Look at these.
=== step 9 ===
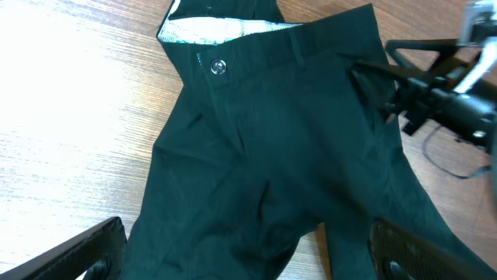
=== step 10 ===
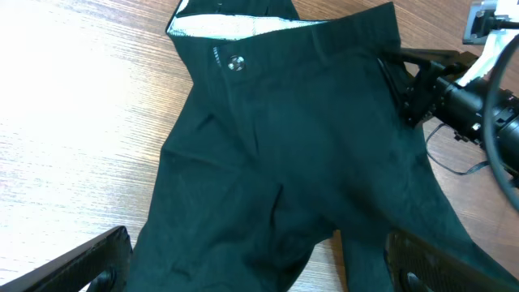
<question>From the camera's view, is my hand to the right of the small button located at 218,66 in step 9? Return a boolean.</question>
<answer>True</answer>
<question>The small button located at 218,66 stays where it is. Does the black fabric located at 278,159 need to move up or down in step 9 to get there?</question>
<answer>Up</answer>
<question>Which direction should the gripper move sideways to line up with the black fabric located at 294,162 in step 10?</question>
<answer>Right</answer>
